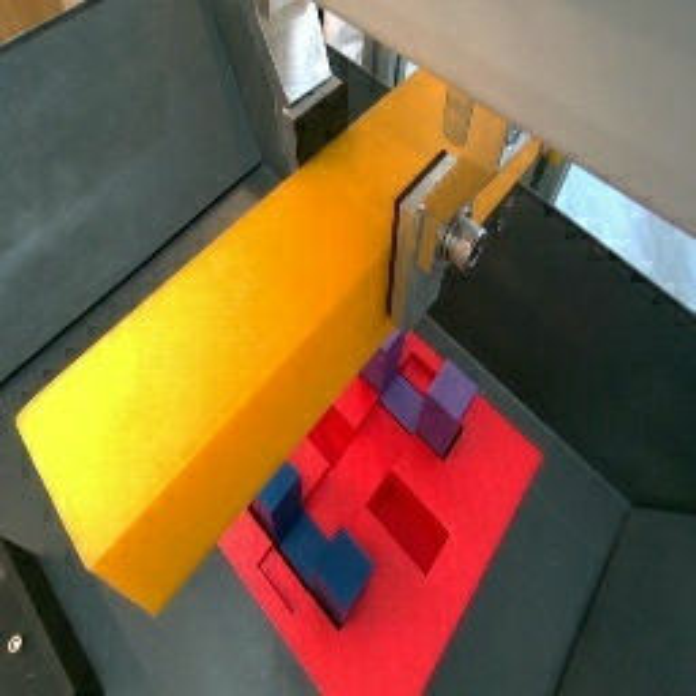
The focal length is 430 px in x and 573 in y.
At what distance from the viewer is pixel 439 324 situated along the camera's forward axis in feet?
1.60

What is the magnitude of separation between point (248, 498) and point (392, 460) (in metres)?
0.27

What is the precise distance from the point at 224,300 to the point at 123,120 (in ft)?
1.58

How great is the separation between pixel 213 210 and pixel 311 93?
46.0 cm

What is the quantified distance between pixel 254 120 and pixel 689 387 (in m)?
0.52

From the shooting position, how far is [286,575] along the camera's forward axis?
1.103 ft

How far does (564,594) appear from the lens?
376mm

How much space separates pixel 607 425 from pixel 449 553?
183 millimetres

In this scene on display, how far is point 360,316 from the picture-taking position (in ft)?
0.40

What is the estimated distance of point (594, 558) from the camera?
0.39 metres

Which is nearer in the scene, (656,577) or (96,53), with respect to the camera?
(656,577)

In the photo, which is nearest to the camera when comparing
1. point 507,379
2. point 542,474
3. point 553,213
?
point 553,213

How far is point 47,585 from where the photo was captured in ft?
1.19

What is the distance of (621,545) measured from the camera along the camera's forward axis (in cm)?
38.5

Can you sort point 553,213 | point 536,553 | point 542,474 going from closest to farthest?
1. point 553,213
2. point 536,553
3. point 542,474

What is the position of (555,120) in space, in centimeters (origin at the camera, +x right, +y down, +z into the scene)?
(3.0, -2.4, 5.8)

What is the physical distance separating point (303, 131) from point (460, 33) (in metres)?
0.07

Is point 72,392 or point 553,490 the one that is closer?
point 72,392

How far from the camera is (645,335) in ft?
1.08

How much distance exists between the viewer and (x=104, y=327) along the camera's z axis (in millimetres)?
477

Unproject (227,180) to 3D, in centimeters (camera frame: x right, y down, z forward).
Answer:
(-15.1, -16.7, 56.4)

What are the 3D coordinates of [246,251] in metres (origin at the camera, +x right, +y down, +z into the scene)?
(-0.026, -0.020, 0.115)

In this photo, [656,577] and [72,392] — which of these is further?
[656,577]
